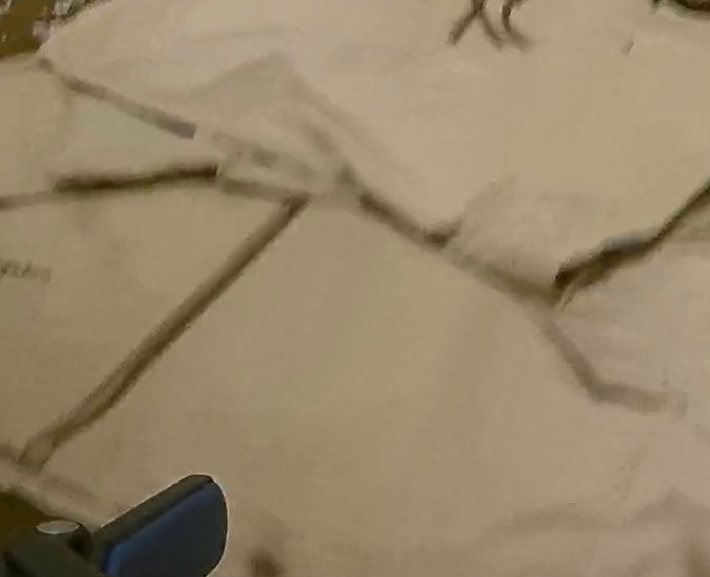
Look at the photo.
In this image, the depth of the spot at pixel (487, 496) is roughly 22 centimeters.
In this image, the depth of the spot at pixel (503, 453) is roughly 23 centimeters.
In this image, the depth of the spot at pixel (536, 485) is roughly 22 centimeters.
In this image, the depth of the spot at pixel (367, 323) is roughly 29 centimeters.
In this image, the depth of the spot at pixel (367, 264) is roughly 32 centimeters.
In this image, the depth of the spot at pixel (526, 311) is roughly 29 centimeters.
